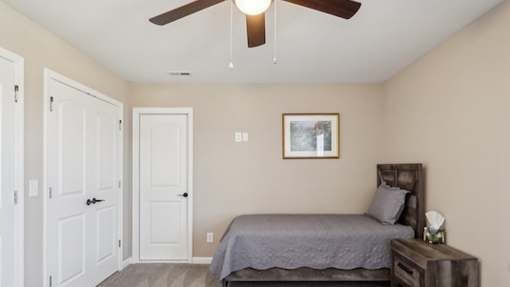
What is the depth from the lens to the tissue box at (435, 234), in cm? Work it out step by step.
Opposite edges: (423, 235), (444, 235)
Physical size across the view ≈ 18.9 cm
Size in the image = 444 − 423 = 21 px
Focal length ≈ 280 px
Depth = focal length × physical size / size in the image = 280 × 18.9 / 21 = 252.0 cm
